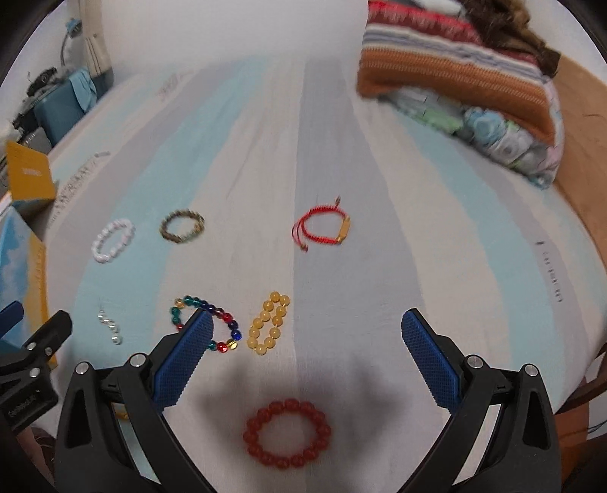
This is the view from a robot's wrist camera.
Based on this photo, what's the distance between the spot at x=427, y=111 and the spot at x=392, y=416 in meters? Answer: 0.755 m
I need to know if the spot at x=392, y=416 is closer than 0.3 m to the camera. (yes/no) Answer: yes
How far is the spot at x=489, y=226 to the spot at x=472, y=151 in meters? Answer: 0.361 m
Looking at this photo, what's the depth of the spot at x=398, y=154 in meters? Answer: 0.431 m
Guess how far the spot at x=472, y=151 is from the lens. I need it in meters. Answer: 0.532 m
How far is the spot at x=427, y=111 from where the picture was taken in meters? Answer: 0.562 m
